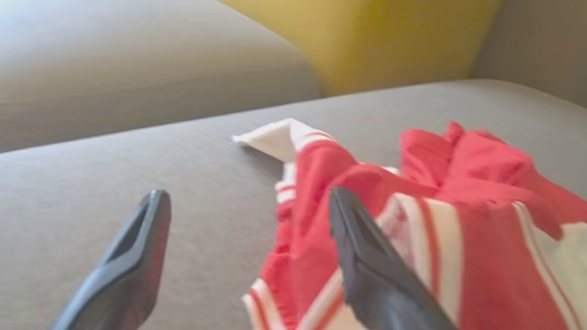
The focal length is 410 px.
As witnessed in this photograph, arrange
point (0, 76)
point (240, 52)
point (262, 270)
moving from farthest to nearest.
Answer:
point (240, 52)
point (0, 76)
point (262, 270)

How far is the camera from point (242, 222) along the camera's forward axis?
26.6cm

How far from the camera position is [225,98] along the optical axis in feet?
1.90

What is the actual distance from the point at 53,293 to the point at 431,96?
0.46m

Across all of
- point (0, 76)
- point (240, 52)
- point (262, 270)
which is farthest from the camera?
point (240, 52)

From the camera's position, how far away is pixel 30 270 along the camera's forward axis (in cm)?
20.6

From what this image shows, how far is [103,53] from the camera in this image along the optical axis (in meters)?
0.51

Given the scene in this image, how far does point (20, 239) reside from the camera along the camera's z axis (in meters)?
0.22

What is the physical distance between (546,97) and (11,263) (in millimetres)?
658

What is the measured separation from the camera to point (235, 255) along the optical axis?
24.4cm

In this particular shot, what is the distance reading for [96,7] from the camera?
62.0cm

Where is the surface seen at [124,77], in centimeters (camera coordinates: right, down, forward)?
(-21.8, -11.3, 49.5)

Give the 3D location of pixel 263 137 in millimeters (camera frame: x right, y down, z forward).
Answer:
(-25, -22, 326)

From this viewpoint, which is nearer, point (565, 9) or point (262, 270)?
point (262, 270)

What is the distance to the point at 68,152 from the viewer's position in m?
0.30

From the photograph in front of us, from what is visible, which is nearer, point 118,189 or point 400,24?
point 118,189

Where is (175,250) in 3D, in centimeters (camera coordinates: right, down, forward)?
(-7.0, 5.1, 23.7)

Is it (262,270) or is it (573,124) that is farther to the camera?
(573,124)

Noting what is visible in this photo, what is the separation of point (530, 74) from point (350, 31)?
1.025 ft

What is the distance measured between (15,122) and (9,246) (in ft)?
0.91

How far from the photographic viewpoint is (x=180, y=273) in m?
0.23

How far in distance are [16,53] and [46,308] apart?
415 millimetres

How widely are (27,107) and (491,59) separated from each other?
0.75 m
